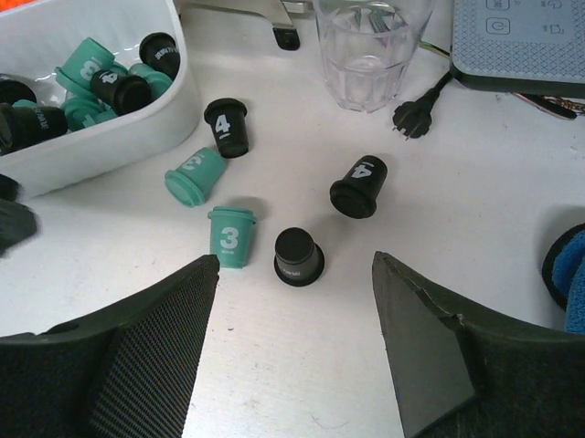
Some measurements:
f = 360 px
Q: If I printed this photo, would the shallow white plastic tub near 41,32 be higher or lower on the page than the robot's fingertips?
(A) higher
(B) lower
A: A
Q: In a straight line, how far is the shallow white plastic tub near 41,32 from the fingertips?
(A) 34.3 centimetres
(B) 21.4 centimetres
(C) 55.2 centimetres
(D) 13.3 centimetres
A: A
